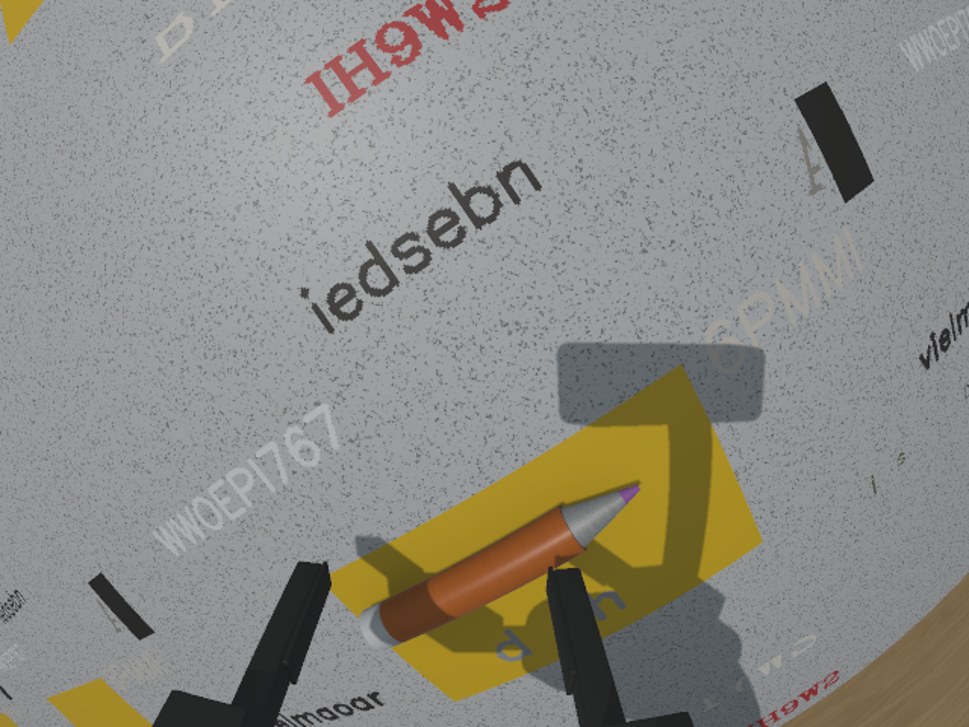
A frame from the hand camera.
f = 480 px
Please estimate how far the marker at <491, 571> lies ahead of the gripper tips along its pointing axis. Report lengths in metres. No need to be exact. around 0.01 metres
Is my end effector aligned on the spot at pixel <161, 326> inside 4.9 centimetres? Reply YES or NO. NO
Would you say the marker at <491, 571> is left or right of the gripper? right
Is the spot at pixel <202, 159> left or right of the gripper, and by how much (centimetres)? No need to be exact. 8 centimetres to the left
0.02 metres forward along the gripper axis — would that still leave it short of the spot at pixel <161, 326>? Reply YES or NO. YES
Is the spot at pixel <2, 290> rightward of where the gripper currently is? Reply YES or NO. NO
